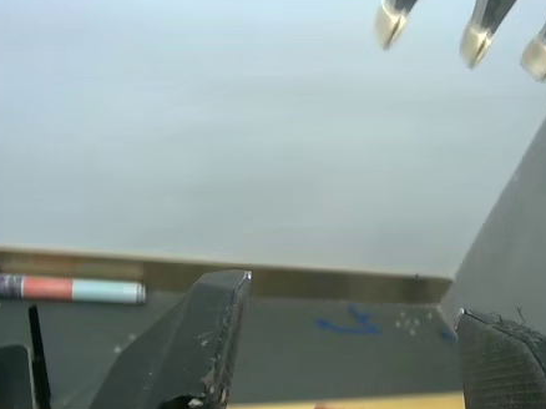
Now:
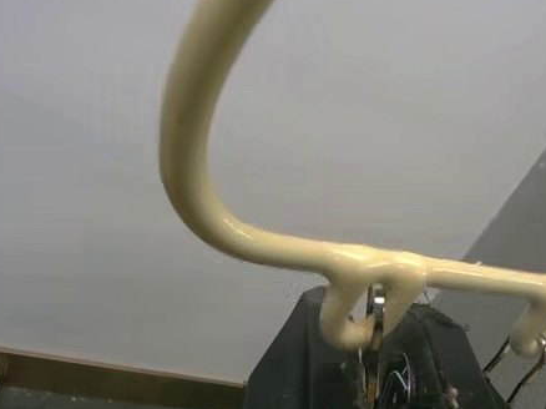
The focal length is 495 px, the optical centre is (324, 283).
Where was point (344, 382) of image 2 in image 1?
on the gripper
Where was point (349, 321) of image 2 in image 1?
moved
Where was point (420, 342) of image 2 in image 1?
on the gripper
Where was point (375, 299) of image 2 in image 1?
moved
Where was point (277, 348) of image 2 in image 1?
on the gripper
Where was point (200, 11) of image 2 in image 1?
out of view
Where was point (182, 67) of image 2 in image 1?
out of view
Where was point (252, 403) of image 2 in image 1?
on the gripper
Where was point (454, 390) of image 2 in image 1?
on the gripper
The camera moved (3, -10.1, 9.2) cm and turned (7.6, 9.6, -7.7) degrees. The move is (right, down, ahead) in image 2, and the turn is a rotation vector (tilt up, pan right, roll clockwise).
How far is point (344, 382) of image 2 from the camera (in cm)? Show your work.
Same point in image 1: it moves with the camera, so can't triangulate
Estimated depth ≈ 6.9 cm
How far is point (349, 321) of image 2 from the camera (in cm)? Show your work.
Same point in image 1: it moved, so can't triangulate
Estimated depth ≈ 7.7 cm
